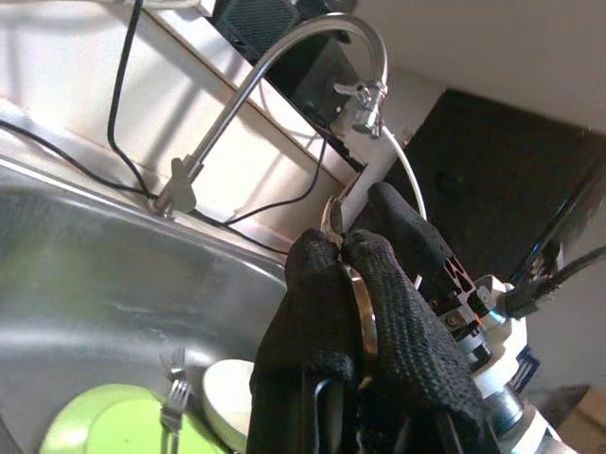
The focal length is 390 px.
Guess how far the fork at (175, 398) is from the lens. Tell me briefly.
The depth of the fork at (175, 398) is 46.3 centimeters.
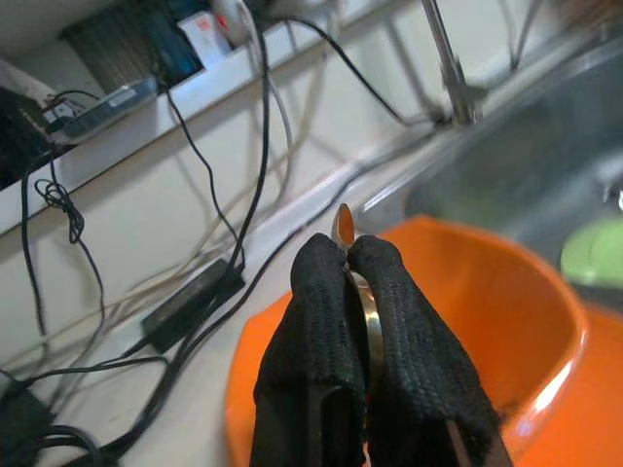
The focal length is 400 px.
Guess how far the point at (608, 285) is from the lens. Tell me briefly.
The depth of the point at (608, 285) is 44.3 centimeters.
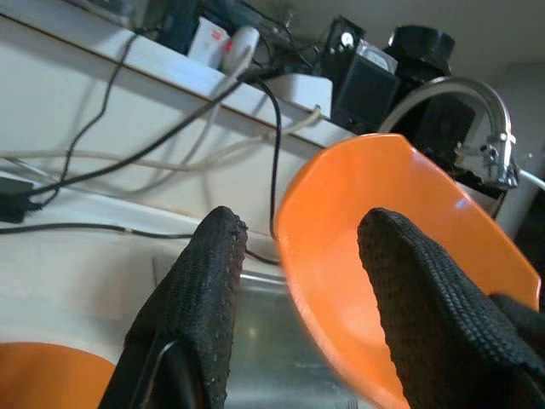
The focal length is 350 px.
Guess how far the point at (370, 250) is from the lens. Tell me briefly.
The depth of the point at (370, 250) is 9.6 centimeters.
